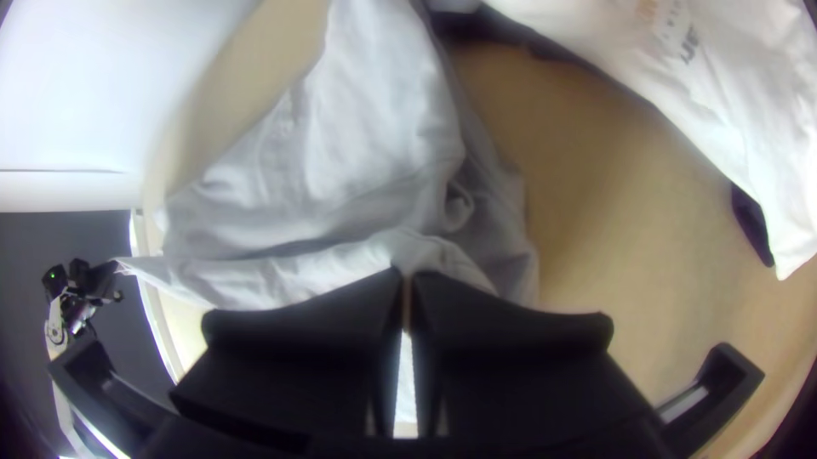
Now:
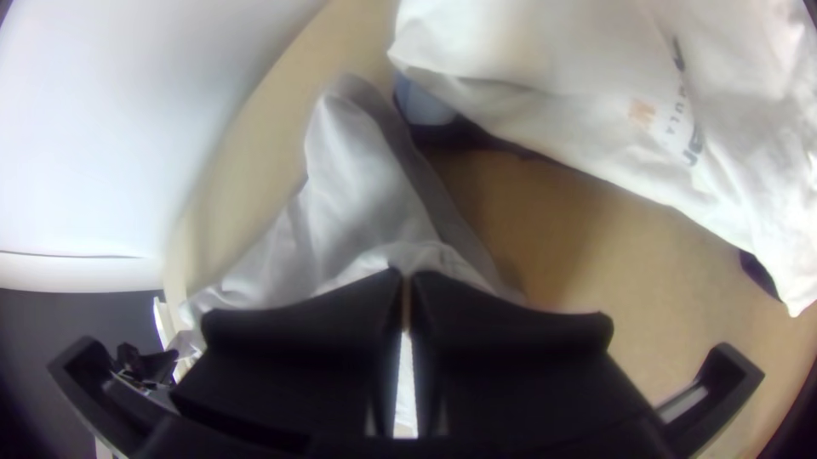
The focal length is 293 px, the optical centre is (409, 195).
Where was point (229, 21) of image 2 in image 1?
out of view
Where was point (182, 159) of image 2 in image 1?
[182, 65]
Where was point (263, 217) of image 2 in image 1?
[262, 103]
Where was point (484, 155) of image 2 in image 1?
[499, 50]
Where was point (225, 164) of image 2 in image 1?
[230, 58]
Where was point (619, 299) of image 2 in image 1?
[616, 206]
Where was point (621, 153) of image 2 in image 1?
[628, 51]
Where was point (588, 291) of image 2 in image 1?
[587, 191]
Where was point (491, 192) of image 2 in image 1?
[501, 81]
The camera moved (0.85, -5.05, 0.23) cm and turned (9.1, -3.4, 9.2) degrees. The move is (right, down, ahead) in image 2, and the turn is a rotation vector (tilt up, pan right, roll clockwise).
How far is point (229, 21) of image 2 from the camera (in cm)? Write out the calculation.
Same point in image 1: out of view, so can't triangulate
Estimated depth ≈ 35.1 cm
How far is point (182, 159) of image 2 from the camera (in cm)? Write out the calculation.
Same point in image 1: (182, 65)
Lens distortion: too large to triangulate
Estimated depth ≈ 55.3 cm
